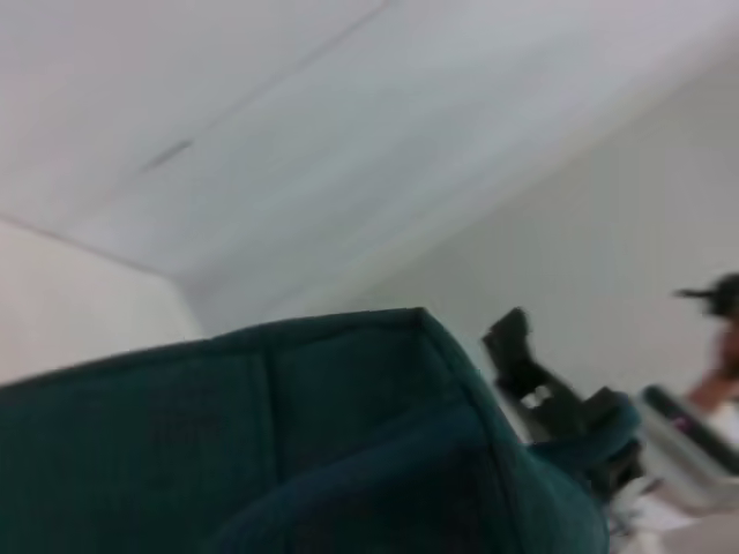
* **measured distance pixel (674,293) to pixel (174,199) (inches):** 46
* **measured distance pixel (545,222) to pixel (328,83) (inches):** 39
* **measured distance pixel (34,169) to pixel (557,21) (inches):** 22
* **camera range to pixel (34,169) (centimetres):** 52
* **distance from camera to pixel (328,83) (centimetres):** 63
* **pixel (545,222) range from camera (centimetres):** 152
